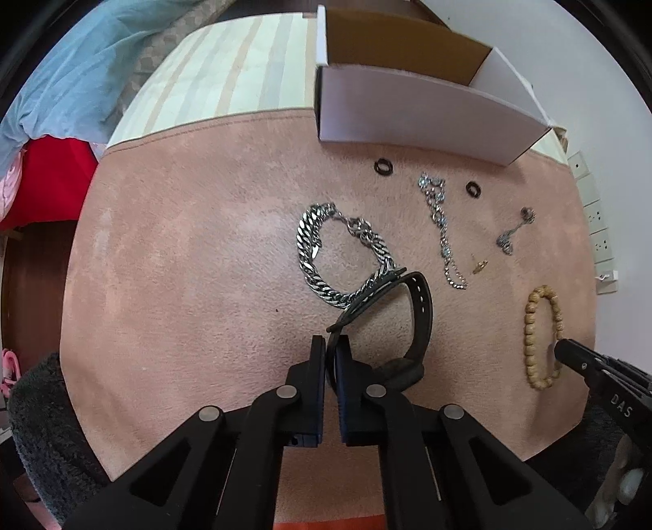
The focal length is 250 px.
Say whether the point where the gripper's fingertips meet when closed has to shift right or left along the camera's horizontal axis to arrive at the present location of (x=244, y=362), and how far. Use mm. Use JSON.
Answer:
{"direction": "left", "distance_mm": 49}

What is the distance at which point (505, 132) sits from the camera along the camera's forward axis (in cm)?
13.1

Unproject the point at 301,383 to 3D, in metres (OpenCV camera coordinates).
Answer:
(-0.009, 0.039, 0.084)

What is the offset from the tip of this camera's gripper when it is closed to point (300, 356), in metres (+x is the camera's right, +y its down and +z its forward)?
(-0.015, 0.012, 0.009)

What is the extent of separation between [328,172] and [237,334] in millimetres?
121

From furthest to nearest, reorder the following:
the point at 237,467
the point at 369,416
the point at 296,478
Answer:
the point at 296,478, the point at 369,416, the point at 237,467

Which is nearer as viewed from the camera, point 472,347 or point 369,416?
point 369,416

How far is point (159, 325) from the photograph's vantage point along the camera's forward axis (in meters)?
0.137

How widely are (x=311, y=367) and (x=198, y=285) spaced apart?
0.096 m

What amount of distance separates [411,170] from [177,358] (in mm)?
208

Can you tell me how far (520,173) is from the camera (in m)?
0.175

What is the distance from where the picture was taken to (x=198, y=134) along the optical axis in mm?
163

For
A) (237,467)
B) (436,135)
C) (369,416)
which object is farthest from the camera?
(436,135)

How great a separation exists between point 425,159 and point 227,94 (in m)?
0.185

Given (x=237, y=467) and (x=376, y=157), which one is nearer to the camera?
(x=237, y=467)

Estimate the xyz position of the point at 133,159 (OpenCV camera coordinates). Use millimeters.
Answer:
(-177, -107, 157)

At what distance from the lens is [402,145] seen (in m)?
0.168

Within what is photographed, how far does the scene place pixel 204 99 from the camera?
0.559 ft

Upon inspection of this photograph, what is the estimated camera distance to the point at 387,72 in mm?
99

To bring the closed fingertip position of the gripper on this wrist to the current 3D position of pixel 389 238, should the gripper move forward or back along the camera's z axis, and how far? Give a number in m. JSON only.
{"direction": "forward", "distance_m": 0.024}

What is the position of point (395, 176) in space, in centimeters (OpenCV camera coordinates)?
(4.8, -7.1, 16.3)

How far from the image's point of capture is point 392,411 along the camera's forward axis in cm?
6.7

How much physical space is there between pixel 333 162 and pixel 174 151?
0.435ft

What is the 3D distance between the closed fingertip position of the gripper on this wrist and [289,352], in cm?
2.5

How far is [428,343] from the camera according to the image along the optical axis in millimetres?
135

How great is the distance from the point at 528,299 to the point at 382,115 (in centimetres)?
17.9

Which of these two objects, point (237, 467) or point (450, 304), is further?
point (450, 304)
